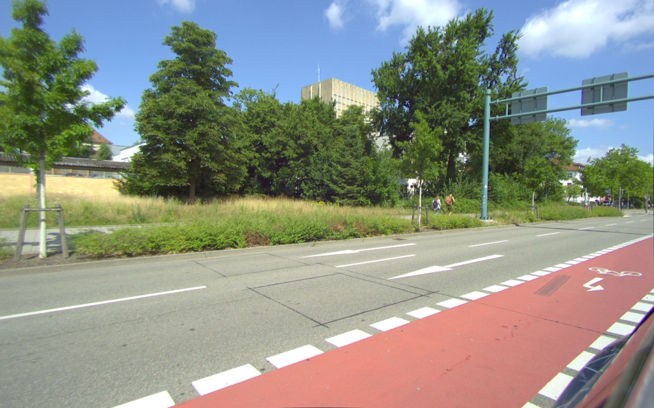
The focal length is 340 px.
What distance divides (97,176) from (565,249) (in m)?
31.0

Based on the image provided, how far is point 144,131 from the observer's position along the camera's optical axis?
60.8 feet

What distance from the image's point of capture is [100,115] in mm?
8080

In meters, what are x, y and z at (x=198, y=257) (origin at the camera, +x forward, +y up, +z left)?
(8.66, -1.42, 3.18)

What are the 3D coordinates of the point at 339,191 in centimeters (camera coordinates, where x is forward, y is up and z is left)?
(2716, 68, -136)

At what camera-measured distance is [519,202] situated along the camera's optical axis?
3625 centimetres

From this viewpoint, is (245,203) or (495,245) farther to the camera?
(245,203)

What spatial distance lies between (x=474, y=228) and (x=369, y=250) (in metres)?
9.45

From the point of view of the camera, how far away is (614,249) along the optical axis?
10529 mm

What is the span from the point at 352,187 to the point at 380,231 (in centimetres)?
1295

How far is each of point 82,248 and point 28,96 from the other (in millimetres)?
3440

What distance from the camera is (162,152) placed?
18953 millimetres

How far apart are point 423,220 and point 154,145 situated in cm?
1577

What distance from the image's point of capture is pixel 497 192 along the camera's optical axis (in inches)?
1368

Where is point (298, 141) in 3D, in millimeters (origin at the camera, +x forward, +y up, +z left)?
(28618, 4812, 2015)

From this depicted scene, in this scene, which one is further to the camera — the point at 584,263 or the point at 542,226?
the point at 542,226

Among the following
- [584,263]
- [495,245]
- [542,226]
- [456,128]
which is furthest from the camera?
[456,128]

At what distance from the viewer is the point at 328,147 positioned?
3152 cm

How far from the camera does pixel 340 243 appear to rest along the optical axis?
38.7 ft

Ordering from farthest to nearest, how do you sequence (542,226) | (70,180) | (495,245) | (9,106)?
(70,180), (542,226), (495,245), (9,106)

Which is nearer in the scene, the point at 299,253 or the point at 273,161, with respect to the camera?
the point at 299,253

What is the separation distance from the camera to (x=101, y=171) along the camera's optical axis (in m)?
25.8

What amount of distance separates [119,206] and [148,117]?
605cm
